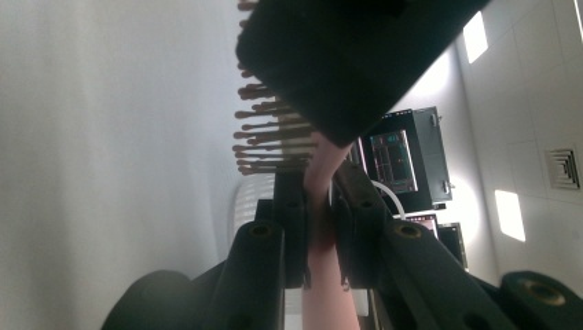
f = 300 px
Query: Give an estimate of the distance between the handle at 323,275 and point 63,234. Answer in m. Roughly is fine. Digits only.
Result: 0.1
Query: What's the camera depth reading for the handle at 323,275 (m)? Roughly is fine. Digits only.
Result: 0.1
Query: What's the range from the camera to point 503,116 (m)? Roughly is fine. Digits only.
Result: 3.0
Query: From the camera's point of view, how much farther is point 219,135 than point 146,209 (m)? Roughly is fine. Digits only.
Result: 0.1
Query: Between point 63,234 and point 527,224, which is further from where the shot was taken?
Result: point 527,224
